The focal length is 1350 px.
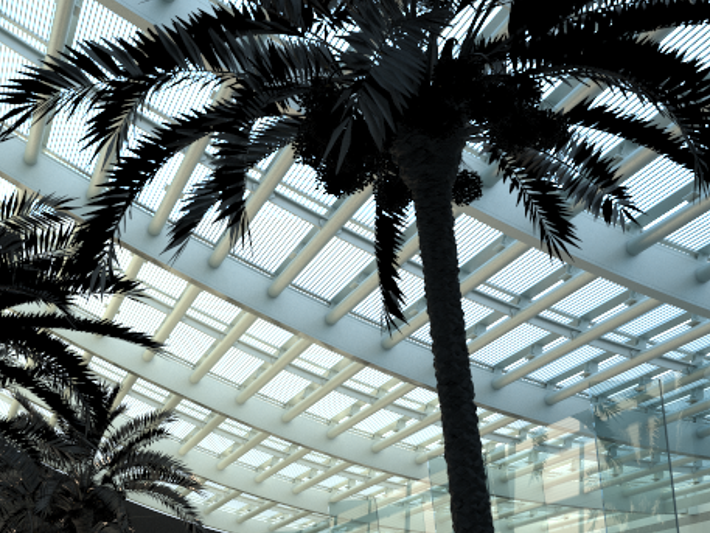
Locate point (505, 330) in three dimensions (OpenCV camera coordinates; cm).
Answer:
(210, 87, 1915)

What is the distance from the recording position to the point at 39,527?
35.8 meters

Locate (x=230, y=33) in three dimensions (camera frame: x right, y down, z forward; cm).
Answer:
(-79, -146, 943)

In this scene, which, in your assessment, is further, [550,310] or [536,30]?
[550,310]

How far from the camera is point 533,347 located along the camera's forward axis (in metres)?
20.6

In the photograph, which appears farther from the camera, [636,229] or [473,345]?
[473,345]

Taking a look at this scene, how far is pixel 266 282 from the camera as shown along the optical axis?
21.0m

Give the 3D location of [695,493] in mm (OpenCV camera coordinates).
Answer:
(2080, 1351, 8113)

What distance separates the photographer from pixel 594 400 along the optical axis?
27.4 ft

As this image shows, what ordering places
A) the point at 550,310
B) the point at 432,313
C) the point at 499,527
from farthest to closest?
the point at 550,310 → the point at 499,527 → the point at 432,313

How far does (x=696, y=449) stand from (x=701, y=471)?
14 cm

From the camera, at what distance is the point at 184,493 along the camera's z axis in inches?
1424

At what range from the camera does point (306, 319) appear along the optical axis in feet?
68.9

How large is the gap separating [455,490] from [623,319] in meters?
9.72

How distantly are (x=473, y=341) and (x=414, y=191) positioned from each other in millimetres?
11199

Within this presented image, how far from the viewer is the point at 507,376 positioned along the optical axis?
69.2 feet

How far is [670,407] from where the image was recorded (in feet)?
27.6

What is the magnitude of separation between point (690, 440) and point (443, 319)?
1.76 metres

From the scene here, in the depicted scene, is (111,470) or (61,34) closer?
(61,34)

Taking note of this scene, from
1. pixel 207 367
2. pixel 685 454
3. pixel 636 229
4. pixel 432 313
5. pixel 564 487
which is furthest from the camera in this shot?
pixel 207 367

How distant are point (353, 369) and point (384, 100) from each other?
1563cm

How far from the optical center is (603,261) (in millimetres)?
15792

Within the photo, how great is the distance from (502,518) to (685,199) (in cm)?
540
